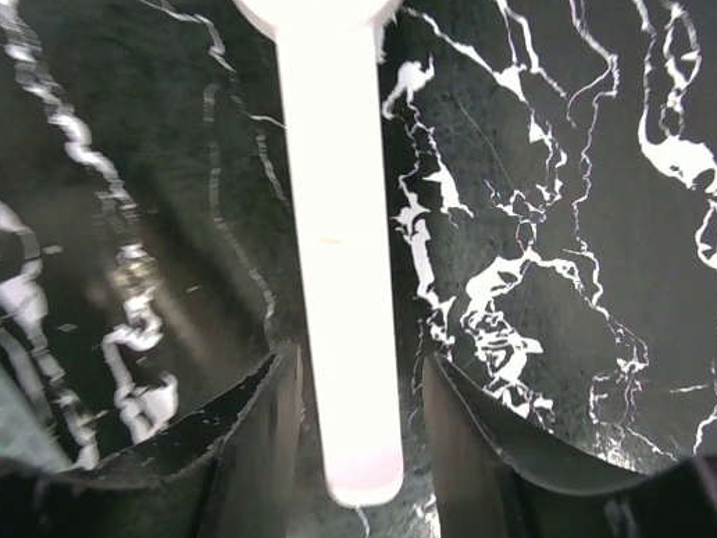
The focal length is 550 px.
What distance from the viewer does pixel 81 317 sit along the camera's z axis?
0.200 metres

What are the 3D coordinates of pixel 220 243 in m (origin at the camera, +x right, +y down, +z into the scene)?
(-0.050, -0.009, 0.196)

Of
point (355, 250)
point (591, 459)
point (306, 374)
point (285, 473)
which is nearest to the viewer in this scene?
point (591, 459)

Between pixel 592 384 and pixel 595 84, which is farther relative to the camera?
pixel 592 384

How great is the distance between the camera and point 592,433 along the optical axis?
8.78 inches

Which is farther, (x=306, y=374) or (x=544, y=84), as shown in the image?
(x=306, y=374)

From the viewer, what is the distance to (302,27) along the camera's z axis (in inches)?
6.44

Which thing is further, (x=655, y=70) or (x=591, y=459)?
(x=655, y=70)

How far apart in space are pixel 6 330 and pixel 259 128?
11.9 cm

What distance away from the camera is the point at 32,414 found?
0.659 ft

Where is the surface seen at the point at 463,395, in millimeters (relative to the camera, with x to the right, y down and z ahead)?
(21, 25, 108)

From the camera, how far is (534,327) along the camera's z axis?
0.211 m

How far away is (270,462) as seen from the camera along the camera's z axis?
110 millimetres

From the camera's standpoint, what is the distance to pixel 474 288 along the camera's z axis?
0.674 feet

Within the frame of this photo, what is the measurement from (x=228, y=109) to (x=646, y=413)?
204 millimetres

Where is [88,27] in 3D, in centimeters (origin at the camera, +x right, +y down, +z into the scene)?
(-8.7, -7.8, 17.8)

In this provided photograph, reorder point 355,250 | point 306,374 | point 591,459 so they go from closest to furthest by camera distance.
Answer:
point 591,459
point 355,250
point 306,374

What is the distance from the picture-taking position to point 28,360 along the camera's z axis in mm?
202

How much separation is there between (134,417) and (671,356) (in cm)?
21.6

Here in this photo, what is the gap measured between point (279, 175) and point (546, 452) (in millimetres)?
139

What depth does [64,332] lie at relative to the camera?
201 mm

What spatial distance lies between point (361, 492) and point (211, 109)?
0.146m

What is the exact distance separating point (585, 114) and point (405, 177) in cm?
6.7
